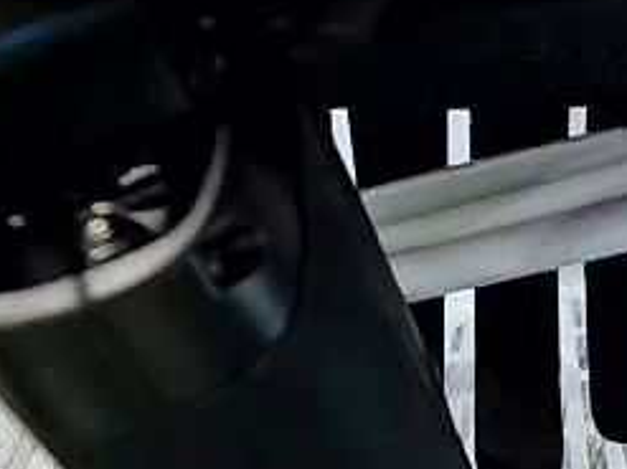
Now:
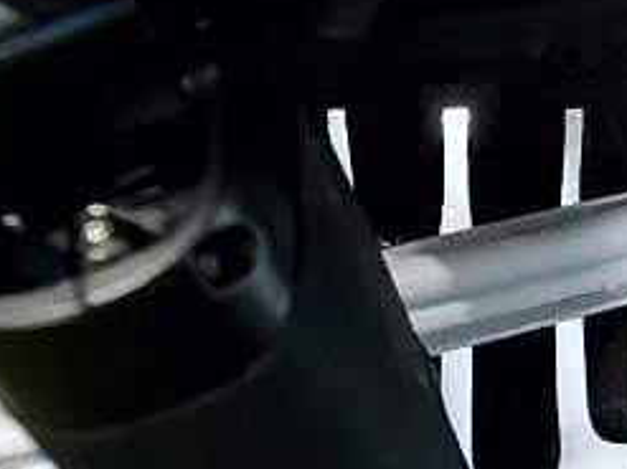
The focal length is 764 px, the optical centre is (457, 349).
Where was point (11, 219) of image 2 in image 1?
on the gripper
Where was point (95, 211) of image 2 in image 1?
on the gripper
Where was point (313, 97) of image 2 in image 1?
on the gripper
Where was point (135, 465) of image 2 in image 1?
on the gripper
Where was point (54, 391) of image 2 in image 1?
on the gripper
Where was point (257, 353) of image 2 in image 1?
on the gripper
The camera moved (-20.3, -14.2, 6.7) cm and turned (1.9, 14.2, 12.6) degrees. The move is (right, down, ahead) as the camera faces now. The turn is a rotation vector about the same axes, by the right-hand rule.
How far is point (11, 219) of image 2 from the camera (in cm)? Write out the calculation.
Match in image 1: it moves with the camera, so can't triangulate
Depth by eye ≈ 5.6 cm
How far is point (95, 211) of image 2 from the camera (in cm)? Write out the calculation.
Match in image 1: it moves with the camera, so can't triangulate
Depth by eye ≈ 5.7 cm
